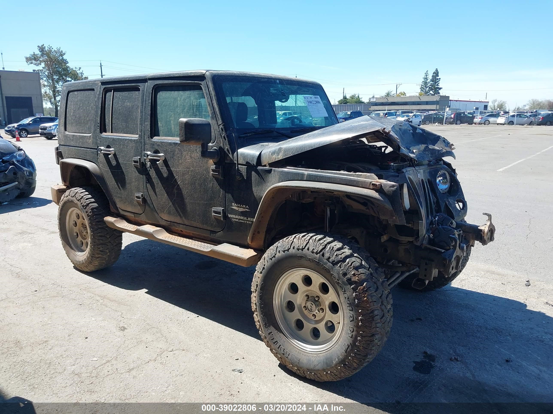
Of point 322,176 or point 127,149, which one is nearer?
point 322,176

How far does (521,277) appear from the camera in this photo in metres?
4.91

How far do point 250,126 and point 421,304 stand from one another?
2437mm

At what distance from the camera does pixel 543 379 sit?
3115 mm

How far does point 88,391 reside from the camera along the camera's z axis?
3.03m

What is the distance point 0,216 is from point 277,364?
23.9 feet

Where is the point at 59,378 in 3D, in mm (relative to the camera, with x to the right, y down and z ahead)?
(-1583, 1252, 3180)

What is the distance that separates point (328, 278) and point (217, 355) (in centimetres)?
119

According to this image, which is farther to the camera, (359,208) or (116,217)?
(116,217)

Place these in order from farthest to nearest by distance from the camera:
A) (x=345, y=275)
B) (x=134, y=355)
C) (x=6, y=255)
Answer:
(x=6, y=255)
(x=134, y=355)
(x=345, y=275)

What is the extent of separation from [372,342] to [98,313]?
2.74 m

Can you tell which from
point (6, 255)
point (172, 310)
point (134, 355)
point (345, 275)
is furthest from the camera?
point (6, 255)

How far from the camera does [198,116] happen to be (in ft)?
12.6

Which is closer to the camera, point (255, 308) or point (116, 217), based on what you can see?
point (255, 308)

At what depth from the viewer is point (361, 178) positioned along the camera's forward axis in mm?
2877

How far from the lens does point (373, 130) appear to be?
9.73 ft

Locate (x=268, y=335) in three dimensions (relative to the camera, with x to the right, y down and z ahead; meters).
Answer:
(-0.06, 0.97, 3.29)

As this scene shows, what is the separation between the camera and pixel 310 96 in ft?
15.1

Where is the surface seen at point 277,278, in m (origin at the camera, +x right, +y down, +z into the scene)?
(0.01, 0.53, 3.24)

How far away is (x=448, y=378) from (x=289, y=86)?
293cm

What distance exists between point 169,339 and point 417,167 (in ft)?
8.24

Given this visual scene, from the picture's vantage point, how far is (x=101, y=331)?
152 inches

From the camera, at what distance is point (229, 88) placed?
12.5ft
